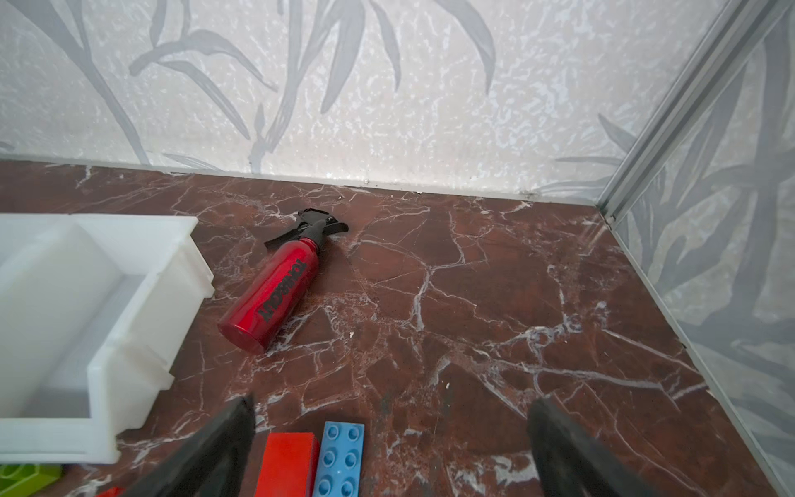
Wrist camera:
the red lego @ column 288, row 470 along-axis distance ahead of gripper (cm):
4.5
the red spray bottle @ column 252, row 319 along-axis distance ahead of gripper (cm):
13.0
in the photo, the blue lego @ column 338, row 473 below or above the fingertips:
below
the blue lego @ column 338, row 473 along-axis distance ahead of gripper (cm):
5.3
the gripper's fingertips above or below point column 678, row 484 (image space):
above
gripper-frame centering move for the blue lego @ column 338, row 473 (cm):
left 3.4 / down 14.1
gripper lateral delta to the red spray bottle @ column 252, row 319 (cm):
left 11.3
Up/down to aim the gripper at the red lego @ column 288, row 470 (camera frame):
down
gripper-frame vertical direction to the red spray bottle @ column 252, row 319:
down
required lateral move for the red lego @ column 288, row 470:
left
